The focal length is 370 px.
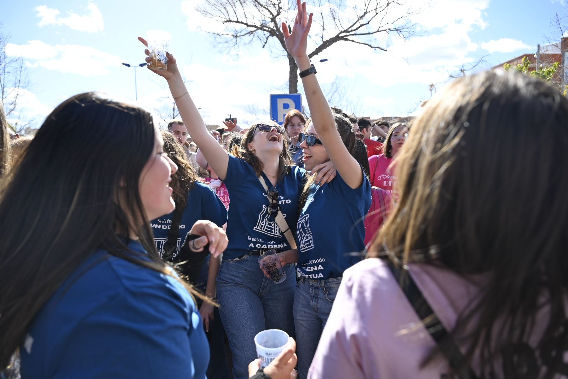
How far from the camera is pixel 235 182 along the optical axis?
2.98 m

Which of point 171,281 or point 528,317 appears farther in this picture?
point 171,281

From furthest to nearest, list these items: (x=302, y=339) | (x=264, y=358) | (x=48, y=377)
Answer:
(x=302, y=339)
(x=264, y=358)
(x=48, y=377)

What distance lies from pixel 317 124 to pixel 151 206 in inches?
48.7

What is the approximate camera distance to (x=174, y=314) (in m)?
1.13

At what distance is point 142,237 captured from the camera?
1358 mm

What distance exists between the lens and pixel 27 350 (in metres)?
1.08

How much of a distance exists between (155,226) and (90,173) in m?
1.77

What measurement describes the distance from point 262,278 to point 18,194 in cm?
197

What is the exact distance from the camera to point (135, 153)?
4.15ft

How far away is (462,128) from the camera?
2.93 ft

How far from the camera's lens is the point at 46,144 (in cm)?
121

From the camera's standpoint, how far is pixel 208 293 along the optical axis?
3.09 meters

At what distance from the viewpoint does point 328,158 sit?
9.41ft

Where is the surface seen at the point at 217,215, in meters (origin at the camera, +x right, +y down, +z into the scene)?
(-0.56, 0.23, 3.14)

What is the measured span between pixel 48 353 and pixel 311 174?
223 centimetres

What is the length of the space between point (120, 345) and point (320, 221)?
65.7 inches

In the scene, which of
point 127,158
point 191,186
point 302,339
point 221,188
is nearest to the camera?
point 127,158

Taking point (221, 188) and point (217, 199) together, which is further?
point (221, 188)

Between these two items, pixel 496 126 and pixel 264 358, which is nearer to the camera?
pixel 496 126

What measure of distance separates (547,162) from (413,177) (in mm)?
302

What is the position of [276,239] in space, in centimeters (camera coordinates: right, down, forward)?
(-6, 40, 297)

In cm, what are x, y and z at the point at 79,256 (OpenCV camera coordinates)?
(-62, 20, 112)
